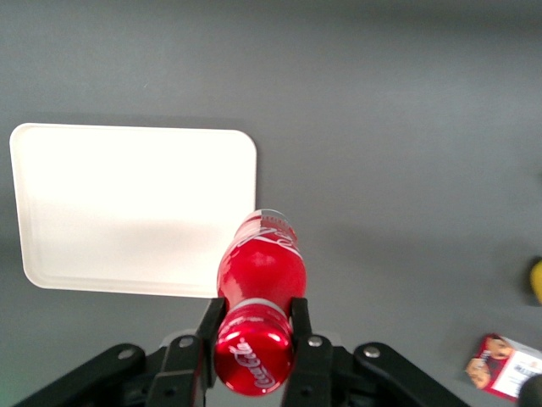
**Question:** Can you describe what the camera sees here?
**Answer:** A gripper with black fingers is at the bottom of the view, with a red Coca-Cola bottle between its fingertips. A pale rectangular tray with rounded corners lies on a grey surface to the left. At the right edge there is a small red and white packet and part of a yellow object.

**Question:** Which one is deeper in the image, the bottle @ (260, 270) or the surface at (98, 342)? Answer in JSON.
**Answer:** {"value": "surface at (98, 342)"}

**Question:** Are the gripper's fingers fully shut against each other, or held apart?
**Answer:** They are held apart, with an object between them.

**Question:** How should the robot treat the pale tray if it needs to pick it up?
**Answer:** It should grip the tray by its rim and keep it level.

**Question:** Depth to the surface at (327, 276), please. Answer in centimetres. Answer in JSON.
**Answer:** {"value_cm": 52.7}

